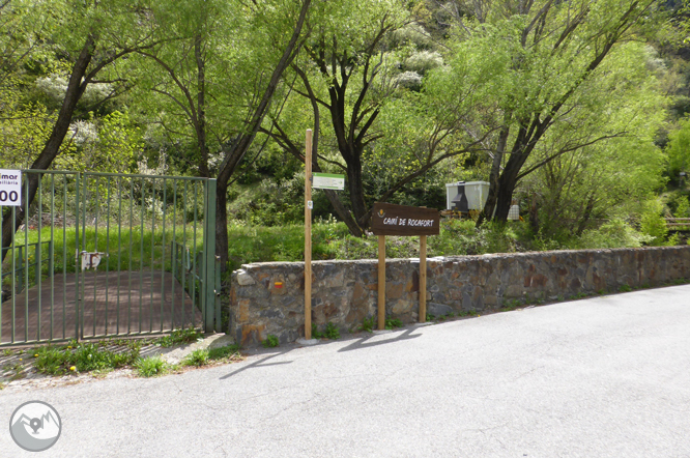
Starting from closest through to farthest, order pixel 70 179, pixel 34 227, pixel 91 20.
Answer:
pixel 91 20, pixel 34 227, pixel 70 179

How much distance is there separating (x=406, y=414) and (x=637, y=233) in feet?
51.0

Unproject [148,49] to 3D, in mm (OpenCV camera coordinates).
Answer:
(-4003, -3665, 8484)

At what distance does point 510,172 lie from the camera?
14367mm

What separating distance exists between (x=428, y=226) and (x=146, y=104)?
763cm

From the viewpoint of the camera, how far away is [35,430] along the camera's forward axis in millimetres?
3357

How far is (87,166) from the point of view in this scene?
1362 cm

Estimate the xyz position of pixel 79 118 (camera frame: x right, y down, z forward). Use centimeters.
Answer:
(-1315, -546, 2059)

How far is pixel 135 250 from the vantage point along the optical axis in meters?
12.3

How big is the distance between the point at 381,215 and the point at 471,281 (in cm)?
233

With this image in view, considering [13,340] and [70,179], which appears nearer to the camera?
[13,340]

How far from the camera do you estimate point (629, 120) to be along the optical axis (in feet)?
44.1

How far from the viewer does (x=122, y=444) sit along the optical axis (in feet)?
10.0

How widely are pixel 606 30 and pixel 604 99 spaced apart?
2.18 metres

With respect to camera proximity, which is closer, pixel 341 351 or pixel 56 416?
pixel 56 416

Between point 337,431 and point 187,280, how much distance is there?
7201 millimetres

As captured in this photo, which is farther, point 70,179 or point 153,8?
point 70,179

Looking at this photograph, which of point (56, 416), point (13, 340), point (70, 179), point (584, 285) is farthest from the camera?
point (70, 179)

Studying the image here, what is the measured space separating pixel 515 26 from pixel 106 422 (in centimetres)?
1421

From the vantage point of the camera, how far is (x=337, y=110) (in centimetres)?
1228

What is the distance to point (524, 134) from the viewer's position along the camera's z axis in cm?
1395

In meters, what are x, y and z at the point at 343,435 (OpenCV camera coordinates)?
(-0.01, 1.58, 3.19)

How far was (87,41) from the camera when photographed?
7.62m
